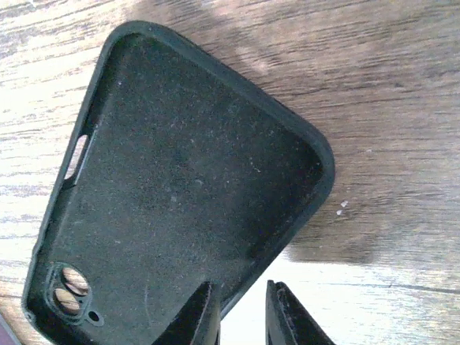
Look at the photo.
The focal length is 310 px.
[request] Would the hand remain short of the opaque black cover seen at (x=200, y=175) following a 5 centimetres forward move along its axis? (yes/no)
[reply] No.
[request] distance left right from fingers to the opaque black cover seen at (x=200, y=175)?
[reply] Left by 0.014 metres.
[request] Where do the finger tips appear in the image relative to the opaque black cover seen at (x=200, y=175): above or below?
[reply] Below.
